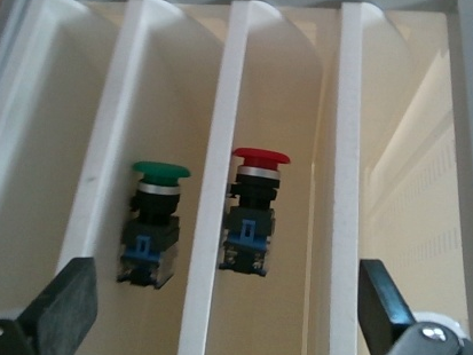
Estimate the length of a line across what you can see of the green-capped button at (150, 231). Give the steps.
True span ≈ 7.7 cm
Edges: (143, 285), (161, 163)
Span in the image = √((161 - 143)² + (285 - 163)²) = 123 px
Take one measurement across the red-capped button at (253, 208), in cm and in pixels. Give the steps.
True span ≈ 7.6 cm
Edges: (244, 272), (262, 150)
Span in the image = √((262 - 244)² + (272 - 150)²) = 123 px
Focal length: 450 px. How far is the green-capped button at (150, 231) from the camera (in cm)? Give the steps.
Distance from the camera = focal length × true span / span in the image = 450 × 7.7 / 123 = 28.2 cm
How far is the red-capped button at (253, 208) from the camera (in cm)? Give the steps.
Distance from the camera = focal length × true span / span in the image = 450 × 7.6 / 123 = 27.8 cm
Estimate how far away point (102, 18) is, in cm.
30.7
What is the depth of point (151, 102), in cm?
30.2
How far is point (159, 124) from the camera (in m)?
0.324
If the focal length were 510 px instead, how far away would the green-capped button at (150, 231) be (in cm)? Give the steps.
Distance from the camera = focal length × true span / span in the image = 510 × 7.7 / 123 = 31.9 cm
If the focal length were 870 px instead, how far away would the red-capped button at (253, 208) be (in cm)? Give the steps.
Distance from the camera = focal length × true span / span in the image = 870 × 7.6 / 123 = 53.8 cm
